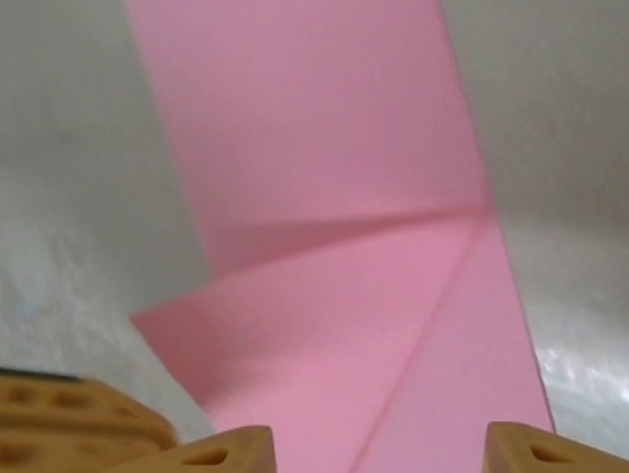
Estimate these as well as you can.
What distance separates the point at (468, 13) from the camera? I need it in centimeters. 10.9cm.
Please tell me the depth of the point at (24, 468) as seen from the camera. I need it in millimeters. 126mm.
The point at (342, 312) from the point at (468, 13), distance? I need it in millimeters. 77mm.
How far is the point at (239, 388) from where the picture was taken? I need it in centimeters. 19.8cm.
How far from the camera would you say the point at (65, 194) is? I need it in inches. 10.0in.
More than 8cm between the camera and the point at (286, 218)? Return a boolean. True
